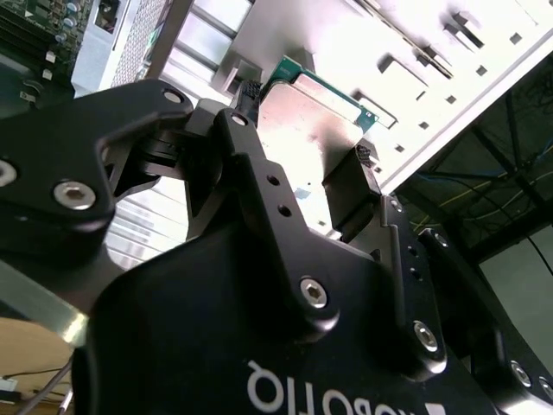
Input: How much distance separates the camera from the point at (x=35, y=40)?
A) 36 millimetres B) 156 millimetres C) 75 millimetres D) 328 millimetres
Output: D)
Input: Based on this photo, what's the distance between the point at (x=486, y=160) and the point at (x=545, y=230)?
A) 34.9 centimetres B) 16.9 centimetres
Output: A)
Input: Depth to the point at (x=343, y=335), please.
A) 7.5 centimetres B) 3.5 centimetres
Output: A)
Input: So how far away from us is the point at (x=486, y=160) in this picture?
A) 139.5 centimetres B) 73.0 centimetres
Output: A)
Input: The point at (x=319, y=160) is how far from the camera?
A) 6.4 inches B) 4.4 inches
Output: A)
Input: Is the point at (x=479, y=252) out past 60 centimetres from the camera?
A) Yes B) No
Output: A)
